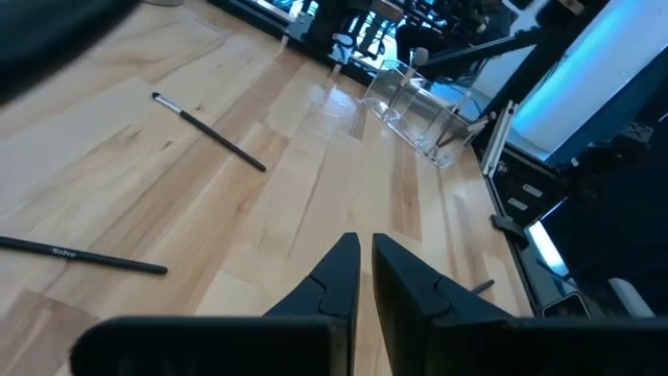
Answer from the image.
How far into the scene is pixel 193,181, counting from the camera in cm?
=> 28.9
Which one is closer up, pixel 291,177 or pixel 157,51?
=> pixel 291,177
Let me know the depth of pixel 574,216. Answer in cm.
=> 234.1
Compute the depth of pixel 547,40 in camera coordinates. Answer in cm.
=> 56.3
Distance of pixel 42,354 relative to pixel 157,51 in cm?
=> 36.1
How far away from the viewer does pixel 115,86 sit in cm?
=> 33.2
